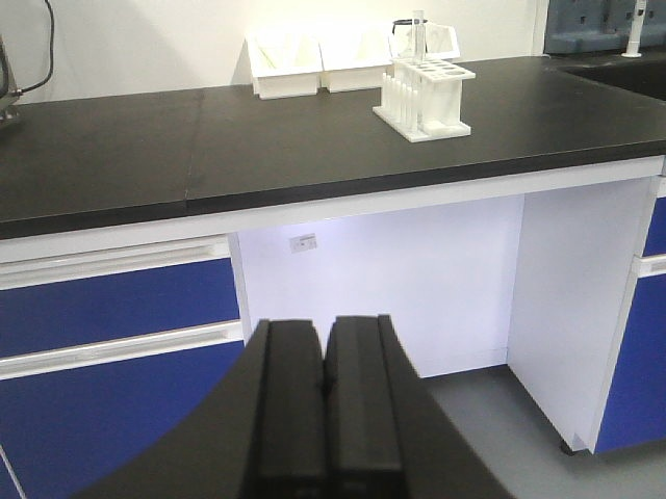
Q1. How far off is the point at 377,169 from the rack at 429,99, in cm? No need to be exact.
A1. Estimated: 19cm.

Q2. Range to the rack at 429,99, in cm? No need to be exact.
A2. Close to 81cm.

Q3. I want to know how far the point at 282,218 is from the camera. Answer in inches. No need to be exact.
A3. The point at 282,218 sits about 27in away.

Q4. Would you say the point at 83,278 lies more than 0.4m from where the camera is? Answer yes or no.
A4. Yes

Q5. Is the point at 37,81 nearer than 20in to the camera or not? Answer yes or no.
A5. No

